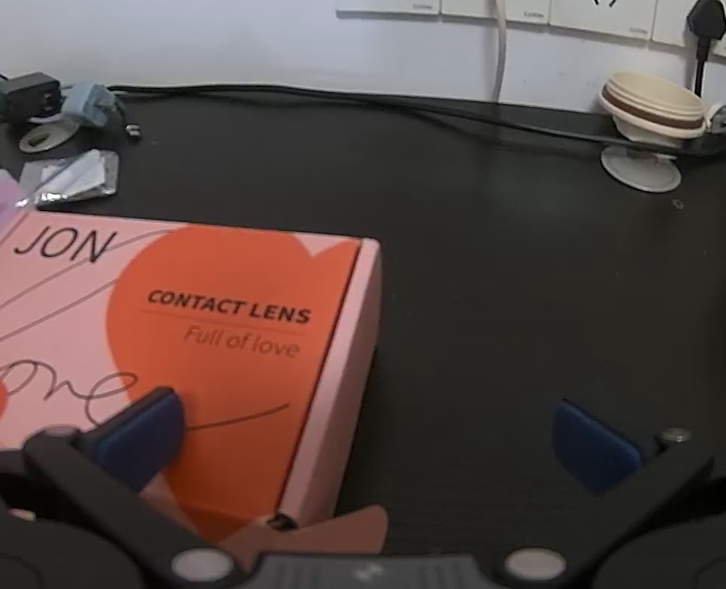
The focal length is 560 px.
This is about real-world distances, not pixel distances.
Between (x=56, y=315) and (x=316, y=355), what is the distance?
0.100 m

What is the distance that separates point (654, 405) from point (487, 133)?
24.1cm

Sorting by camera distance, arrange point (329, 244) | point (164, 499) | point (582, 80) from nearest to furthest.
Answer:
1. point (164, 499)
2. point (329, 244)
3. point (582, 80)

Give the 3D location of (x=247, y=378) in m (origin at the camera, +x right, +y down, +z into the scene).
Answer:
(-0.034, 0.025, 0.165)

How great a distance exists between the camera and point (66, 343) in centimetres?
17.6

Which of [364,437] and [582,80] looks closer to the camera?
[364,437]

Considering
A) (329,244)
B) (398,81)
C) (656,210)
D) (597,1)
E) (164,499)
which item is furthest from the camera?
(398,81)

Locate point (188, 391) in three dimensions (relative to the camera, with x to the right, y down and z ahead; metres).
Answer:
(-0.052, 0.029, 0.162)

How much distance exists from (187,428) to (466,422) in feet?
0.372

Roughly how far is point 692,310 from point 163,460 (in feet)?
0.837

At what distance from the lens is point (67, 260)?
0.209m

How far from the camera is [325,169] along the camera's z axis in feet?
1.181

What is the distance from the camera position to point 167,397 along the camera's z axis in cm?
13.5

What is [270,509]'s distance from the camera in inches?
5.29

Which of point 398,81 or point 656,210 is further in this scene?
point 398,81

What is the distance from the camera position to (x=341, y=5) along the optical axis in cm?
41.1

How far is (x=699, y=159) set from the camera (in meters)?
0.360

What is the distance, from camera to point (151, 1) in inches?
17.22

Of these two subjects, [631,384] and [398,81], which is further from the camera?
[398,81]

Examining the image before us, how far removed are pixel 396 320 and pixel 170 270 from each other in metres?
0.107

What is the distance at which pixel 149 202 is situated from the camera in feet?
1.118

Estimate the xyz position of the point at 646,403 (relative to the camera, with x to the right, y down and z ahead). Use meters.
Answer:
(0.122, 0.048, 0.220)

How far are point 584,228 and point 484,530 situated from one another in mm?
191
